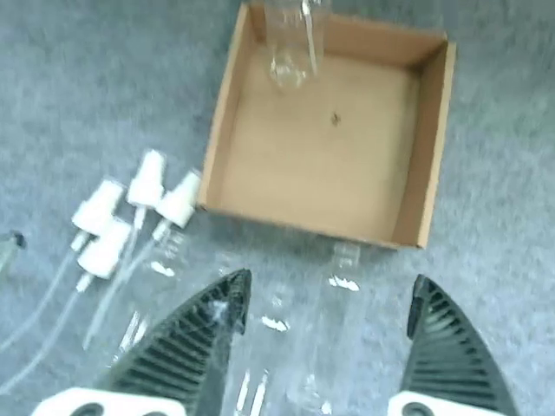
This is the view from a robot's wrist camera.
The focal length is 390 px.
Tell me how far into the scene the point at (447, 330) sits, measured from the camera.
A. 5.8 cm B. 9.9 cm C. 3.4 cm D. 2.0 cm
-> B.
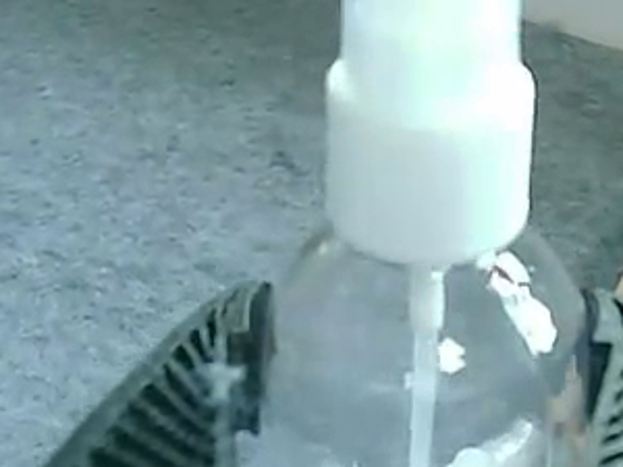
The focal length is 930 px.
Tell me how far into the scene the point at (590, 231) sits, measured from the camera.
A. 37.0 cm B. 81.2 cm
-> A.
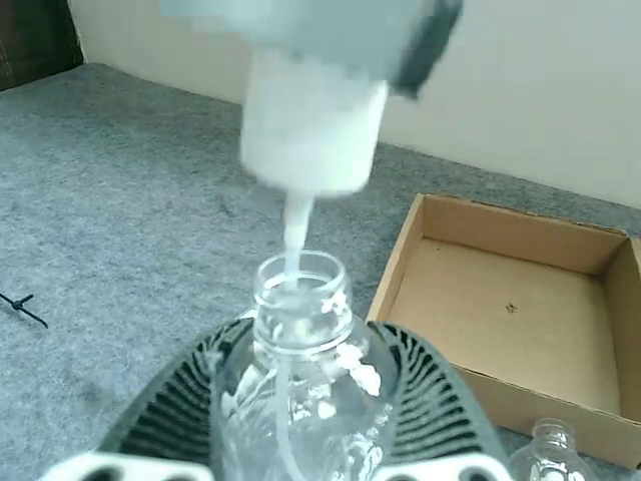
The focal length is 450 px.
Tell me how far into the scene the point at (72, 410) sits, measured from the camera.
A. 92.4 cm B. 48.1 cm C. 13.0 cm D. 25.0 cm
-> D.
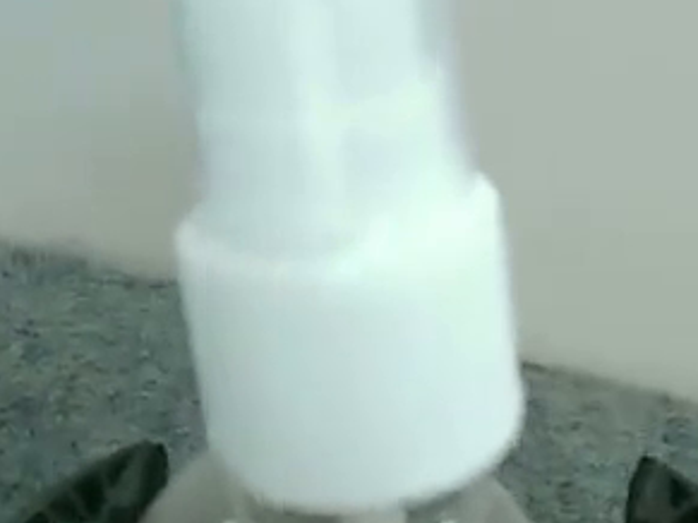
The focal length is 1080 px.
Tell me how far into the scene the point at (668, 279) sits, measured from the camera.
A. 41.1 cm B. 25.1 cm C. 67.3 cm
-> B.
